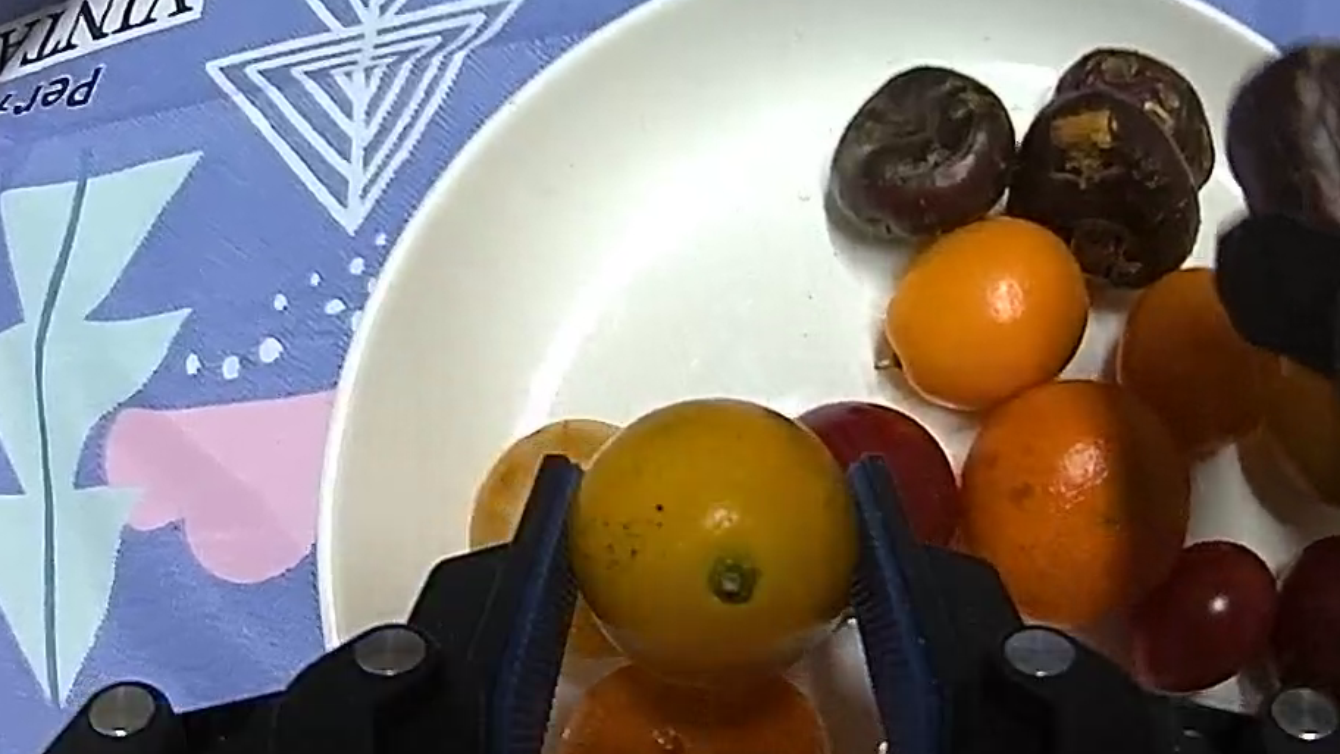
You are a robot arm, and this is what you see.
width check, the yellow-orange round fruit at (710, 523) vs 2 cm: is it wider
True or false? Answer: true
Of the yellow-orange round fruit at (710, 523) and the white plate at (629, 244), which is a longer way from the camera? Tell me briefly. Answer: That would be the white plate.
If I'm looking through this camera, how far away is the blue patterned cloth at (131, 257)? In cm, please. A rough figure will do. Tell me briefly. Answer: Somewhere near 22 cm.
